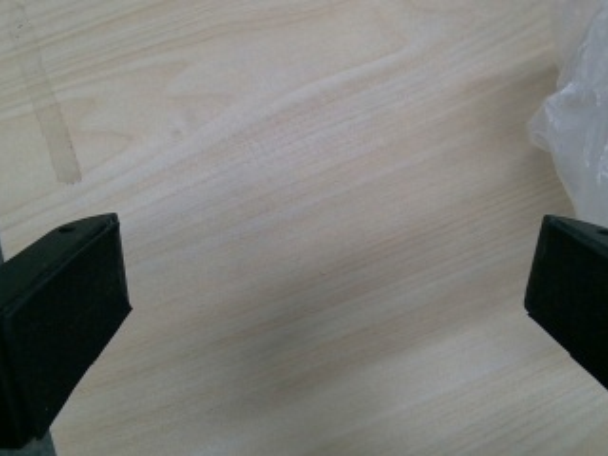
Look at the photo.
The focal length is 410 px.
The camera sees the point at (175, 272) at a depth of 14.8 centimeters.
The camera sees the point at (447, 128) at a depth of 15.8 centimeters.
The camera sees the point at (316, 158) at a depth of 15.6 centimeters.
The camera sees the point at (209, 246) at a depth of 15.0 centimeters.
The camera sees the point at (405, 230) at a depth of 15.1 centimeters.
